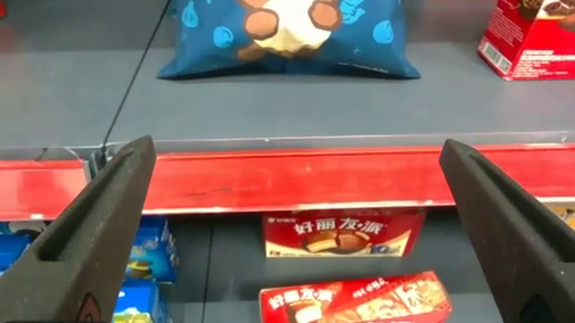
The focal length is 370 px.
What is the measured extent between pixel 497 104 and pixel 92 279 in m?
0.30

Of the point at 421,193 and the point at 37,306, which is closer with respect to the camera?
the point at 37,306

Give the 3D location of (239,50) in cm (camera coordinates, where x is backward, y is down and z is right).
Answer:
(-28.7, -8.6, -3.7)

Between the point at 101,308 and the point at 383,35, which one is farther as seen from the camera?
the point at 383,35

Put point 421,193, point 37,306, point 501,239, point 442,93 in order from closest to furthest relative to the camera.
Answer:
point 37,306 → point 501,239 → point 421,193 → point 442,93

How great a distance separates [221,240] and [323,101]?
48.3 centimetres

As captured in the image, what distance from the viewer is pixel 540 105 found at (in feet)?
0.94

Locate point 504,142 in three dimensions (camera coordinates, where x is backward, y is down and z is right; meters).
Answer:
(-0.263, -0.013, 0.151)

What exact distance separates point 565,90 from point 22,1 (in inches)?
22.51

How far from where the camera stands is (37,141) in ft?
0.80

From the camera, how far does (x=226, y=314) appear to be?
1.972 feet

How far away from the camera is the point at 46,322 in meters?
0.06

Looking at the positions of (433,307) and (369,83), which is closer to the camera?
(369,83)

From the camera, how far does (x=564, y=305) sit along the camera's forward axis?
2.85 inches

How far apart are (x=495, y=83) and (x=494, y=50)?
1.37 inches

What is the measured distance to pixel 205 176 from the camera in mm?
242

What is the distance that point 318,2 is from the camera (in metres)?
0.28

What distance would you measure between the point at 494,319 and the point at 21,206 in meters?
0.68

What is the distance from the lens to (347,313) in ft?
1.61

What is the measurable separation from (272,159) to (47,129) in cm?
16.1

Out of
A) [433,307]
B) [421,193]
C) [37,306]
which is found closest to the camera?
[37,306]

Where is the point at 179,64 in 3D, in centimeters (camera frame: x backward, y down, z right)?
(-30.0, -7.9, -8.8)

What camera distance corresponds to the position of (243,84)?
0.30 metres
